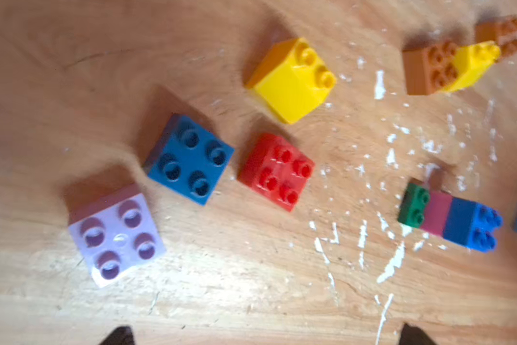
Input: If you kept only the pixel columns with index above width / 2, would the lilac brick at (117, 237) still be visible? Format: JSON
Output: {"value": "no"}
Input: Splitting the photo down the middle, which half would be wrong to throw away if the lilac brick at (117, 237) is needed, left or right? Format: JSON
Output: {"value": "left"}
